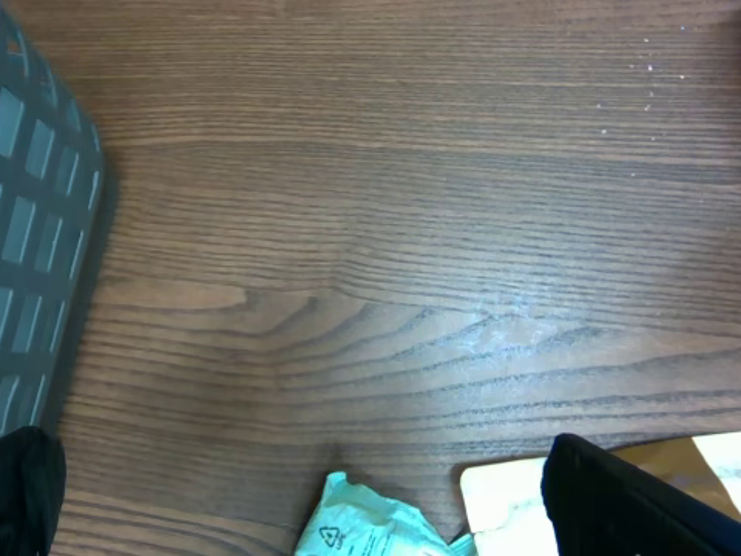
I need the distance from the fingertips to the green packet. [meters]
0.162m.

